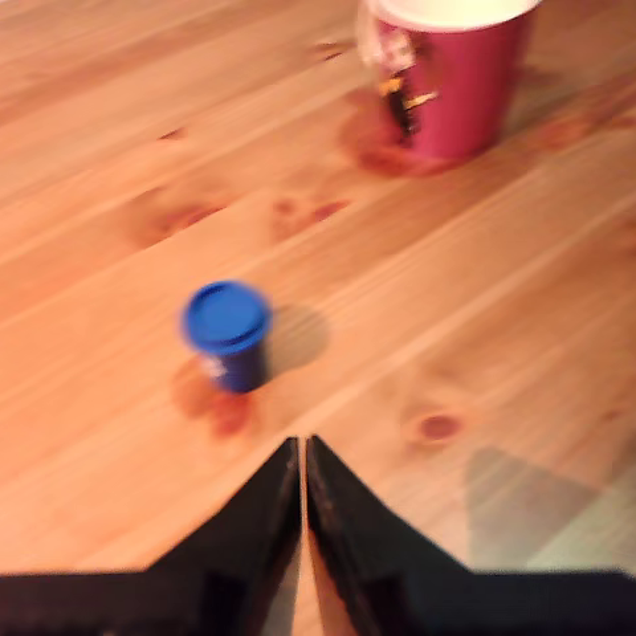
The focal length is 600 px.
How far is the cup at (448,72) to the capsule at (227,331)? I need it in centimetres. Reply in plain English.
A straight line from the cup at (448,72) to the capsule at (227,331) would be 18.6 centimetres long.

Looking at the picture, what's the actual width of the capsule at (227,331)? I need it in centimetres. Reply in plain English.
A grasp on the capsule at (227,331) requires a jaw opening of about 3.3 centimetres.

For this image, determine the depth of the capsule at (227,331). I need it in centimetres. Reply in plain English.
From the viewpoint of this photo, the capsule at (227,331) is 23.3 centimetres away.

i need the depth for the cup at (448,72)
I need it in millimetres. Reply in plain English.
The cup at (448,72) appears at a camera distance of 308 millimetres.

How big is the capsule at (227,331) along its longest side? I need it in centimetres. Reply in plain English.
The overall length of the capsule at (227,331) works out to 4.8 centimetres.

